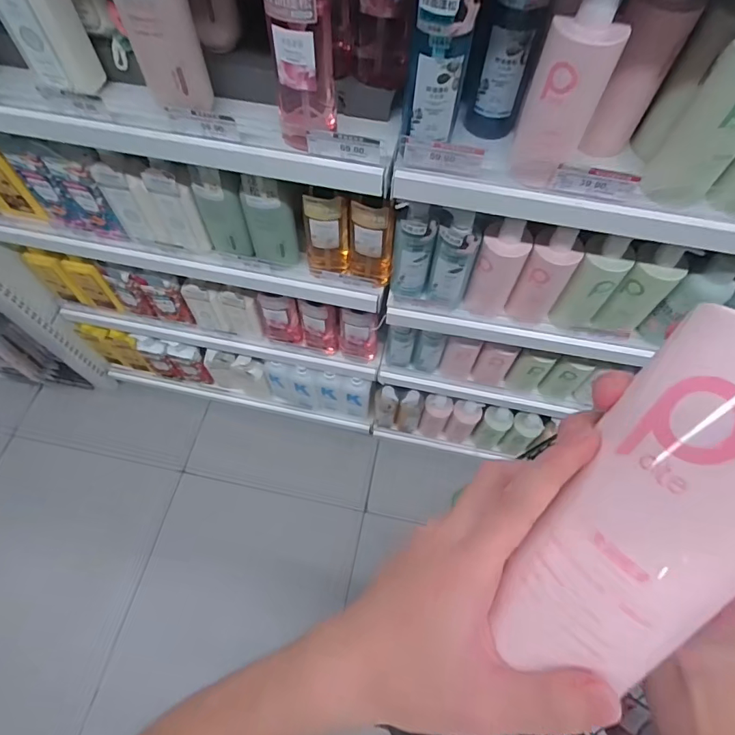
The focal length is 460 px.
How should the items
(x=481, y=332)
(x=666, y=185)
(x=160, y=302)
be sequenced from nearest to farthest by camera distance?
(x=666, y=185) → (x=481, y=332) → (x=160, y=302)

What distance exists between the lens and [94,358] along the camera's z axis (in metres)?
1.493

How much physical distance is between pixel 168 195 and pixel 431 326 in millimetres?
544

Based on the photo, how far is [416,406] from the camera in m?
1.307

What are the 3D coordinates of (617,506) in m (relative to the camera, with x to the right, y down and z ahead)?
(0.098, 0.054, 0.179)

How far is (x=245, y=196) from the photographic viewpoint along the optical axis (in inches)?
30.32

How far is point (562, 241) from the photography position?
2.382 ft

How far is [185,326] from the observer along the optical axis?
49.46 inches

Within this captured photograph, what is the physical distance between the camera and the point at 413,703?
196 mm

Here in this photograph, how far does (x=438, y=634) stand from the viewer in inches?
7.82

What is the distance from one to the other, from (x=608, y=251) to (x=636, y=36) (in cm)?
28.8

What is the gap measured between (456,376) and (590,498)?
101.2 centimetres

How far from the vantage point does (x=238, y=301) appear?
1096 mm

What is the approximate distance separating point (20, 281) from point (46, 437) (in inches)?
31.44

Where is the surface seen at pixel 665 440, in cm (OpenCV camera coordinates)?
(11.2, 2.7, 17.2)

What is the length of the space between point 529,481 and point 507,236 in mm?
610

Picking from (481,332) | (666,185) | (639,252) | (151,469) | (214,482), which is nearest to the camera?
(666,185)

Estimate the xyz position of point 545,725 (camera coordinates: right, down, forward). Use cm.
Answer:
(6.9, 13.8, 17.7)

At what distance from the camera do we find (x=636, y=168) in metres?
0.636

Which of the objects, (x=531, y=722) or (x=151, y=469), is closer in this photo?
(x=531, y=722)

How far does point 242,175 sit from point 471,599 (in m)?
0.723

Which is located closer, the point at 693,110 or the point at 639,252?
the point at 693,110

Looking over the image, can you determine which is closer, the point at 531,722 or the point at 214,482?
the point at 531,722
